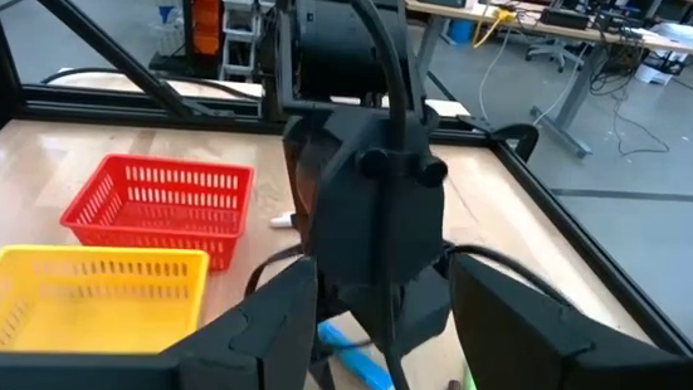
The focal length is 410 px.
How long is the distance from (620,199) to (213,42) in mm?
2590

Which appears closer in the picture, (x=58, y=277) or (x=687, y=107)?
(x=58, y=277)

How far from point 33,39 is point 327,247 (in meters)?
3.46

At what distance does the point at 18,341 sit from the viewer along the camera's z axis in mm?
300

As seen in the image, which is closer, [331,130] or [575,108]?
[331,130]

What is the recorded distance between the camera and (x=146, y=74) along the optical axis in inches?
21.19

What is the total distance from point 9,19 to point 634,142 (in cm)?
475.8

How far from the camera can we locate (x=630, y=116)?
11.804ft

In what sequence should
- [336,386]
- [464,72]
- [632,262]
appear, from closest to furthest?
[336,386] → [632,262] → [464,72]

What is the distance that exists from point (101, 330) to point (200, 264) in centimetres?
9.3

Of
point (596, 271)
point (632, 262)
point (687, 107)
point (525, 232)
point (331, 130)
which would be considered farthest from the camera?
point (687, 107)

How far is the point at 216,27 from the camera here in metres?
2.38

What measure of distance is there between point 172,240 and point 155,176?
0.12 meters

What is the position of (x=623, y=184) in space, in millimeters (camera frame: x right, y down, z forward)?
(1730, -66, 2550)

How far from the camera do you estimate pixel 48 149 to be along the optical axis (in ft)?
1.63

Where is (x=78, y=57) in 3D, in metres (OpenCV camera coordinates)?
(-1.722, -0.884, 2.581)

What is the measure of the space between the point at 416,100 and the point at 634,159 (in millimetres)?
3341

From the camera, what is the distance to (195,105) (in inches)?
23.37

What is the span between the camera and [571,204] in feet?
7.40

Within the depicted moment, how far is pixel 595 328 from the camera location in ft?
0.21

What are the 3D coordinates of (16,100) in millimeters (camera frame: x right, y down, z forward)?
(-433, -125, 526)

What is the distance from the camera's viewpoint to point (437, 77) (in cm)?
345.5

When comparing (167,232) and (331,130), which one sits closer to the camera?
(331,130)
